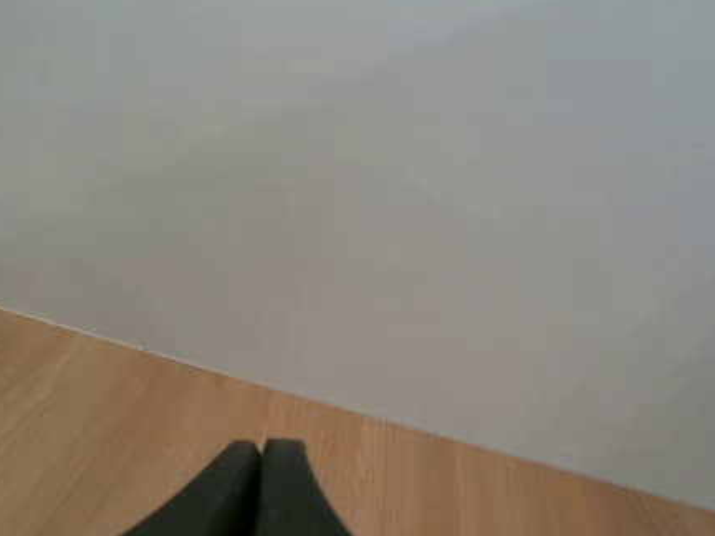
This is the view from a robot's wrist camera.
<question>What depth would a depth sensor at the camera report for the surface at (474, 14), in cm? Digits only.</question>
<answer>43</answer>
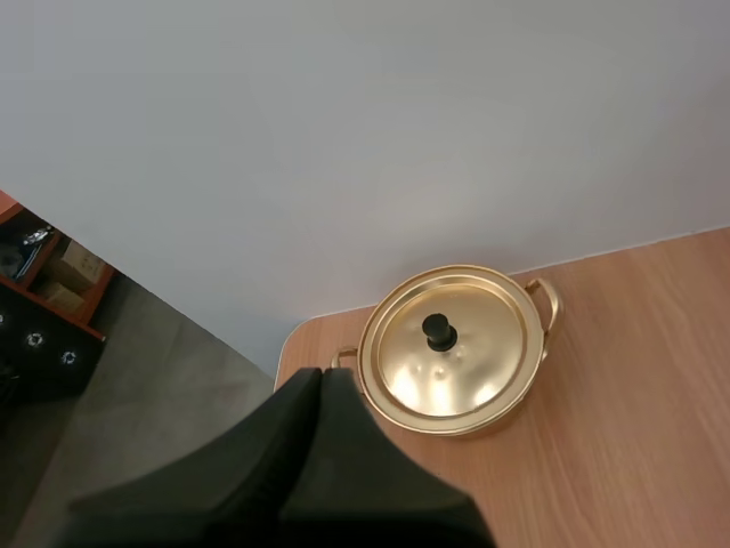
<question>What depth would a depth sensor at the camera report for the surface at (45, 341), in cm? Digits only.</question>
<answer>174</answer>
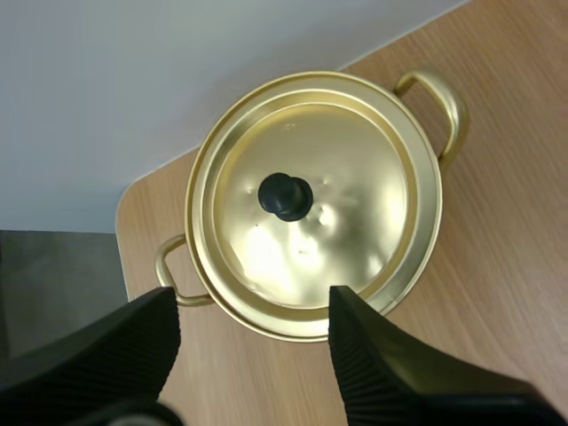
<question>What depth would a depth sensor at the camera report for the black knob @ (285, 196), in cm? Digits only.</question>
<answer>19</answer>
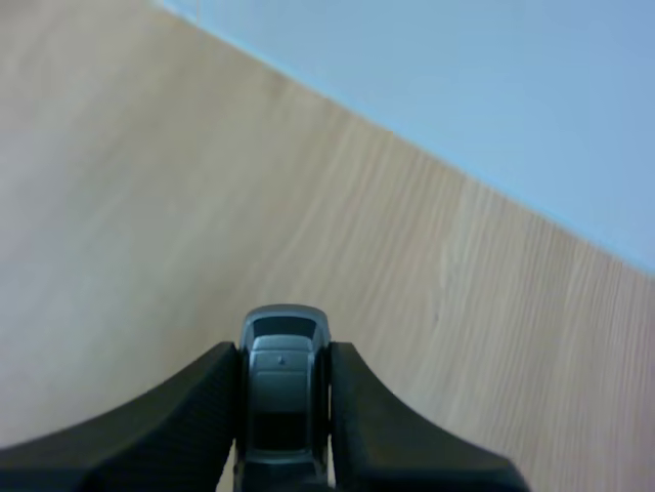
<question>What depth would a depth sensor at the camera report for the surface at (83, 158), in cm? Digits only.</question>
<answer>20</answer>
